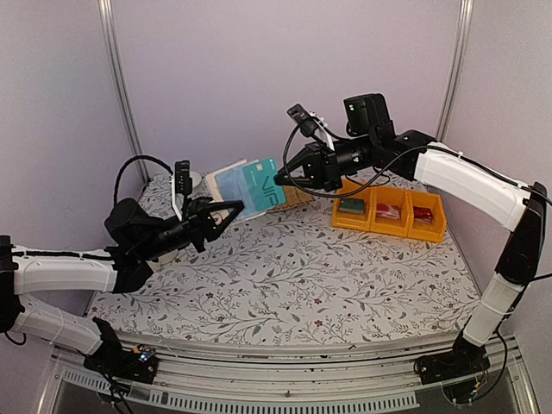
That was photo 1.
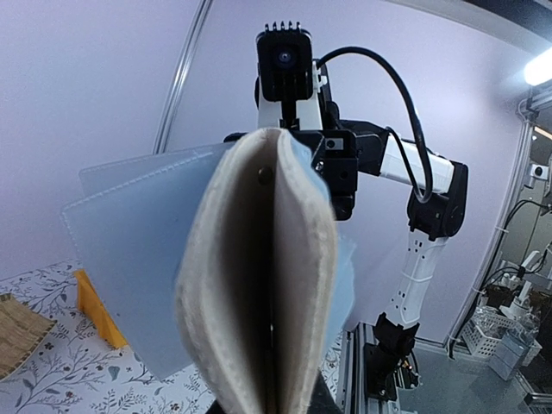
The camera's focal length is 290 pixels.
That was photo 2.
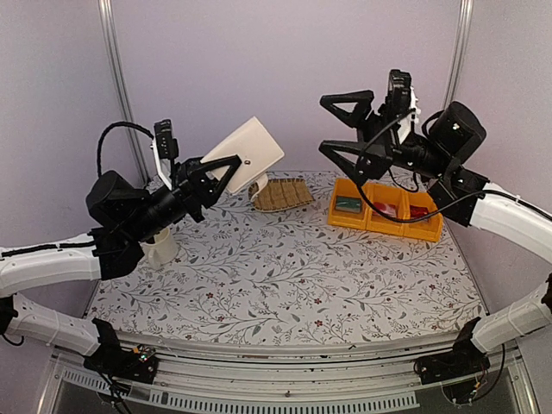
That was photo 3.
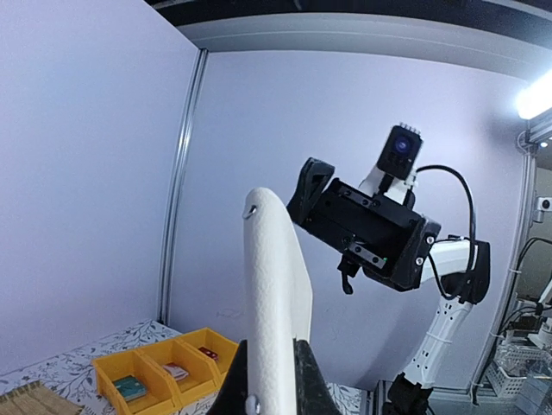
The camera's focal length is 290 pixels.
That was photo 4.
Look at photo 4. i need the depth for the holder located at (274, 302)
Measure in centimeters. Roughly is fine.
Around 8 centimeters.
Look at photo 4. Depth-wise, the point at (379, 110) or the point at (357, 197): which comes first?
The point at (357, 197), it seems.
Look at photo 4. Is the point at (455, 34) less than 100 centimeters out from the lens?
no
